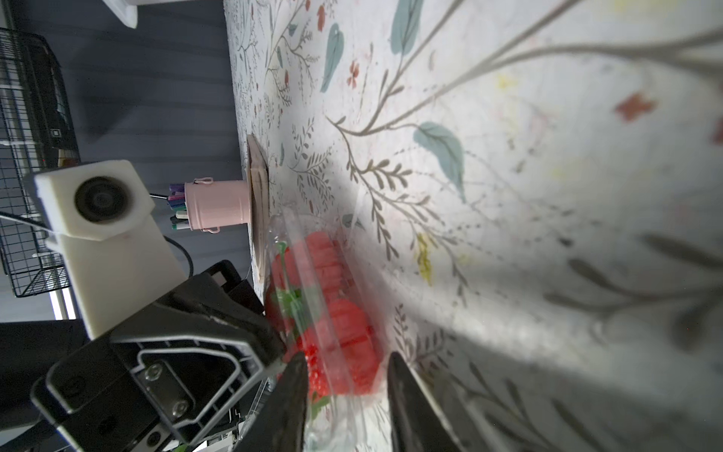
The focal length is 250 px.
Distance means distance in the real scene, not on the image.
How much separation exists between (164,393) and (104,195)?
0.299 ft

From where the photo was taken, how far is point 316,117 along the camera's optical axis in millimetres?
156

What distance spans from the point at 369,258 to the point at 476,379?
0.193 feet

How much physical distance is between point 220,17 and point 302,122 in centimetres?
59.5

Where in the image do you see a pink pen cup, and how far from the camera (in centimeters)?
(219,203), 50.4 centimeters

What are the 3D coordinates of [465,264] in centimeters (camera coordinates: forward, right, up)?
(7.1, 3.2, -1.1)

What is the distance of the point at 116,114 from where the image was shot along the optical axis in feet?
1.740

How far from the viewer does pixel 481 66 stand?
61mm

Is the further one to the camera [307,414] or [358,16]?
[358,16]

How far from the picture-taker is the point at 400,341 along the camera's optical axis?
0.103 metres

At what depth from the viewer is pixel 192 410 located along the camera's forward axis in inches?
4.72

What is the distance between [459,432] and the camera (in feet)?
0.262

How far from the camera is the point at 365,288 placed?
12.5 centimetres

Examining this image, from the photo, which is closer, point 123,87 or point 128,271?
point 128,271

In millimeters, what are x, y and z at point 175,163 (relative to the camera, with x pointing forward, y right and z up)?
(584, -403, 125)

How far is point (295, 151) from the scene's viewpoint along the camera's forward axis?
7.96 inches

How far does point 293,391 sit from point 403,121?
86 mm

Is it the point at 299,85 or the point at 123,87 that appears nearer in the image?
the point at 299,85
